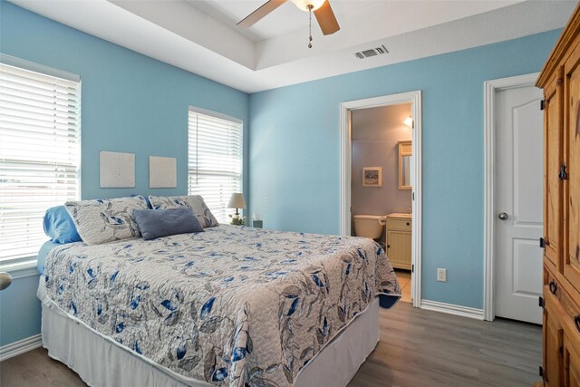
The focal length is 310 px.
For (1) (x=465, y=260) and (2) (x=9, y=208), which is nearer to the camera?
(2) (x=9, y=208)

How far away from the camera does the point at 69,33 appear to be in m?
2.65

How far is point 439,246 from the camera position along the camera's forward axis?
3.19 metres

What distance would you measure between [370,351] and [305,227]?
1966mm

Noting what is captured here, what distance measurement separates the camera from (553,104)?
1.46m

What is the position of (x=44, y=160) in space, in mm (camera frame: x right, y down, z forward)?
(-2001, -266, 2533)

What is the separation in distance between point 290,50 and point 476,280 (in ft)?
9.88

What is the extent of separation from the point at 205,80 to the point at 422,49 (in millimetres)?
2517

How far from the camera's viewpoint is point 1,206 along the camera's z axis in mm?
2314

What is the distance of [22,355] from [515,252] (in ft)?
13.7

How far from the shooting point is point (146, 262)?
177 centimetres

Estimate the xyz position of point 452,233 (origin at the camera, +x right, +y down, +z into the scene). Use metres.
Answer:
(1.64, 0.40, 3.13)

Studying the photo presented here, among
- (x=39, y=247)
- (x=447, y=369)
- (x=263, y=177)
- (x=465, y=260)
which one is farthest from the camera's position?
(x=263, y=177)

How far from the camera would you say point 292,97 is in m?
4.20

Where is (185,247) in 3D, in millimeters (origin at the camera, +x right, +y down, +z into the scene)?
(-738, 383, 2188)

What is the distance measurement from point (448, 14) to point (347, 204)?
2.14 m

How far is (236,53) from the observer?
3387 mm

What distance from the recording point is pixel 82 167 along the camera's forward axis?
272 centimetres

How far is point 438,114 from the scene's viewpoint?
3.19 metres

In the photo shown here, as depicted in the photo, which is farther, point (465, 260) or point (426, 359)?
point (465, 260)

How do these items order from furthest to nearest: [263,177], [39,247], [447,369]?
[263,177], [39,247], [447,369]

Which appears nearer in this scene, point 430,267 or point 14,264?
point 14,264

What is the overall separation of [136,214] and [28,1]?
175cm
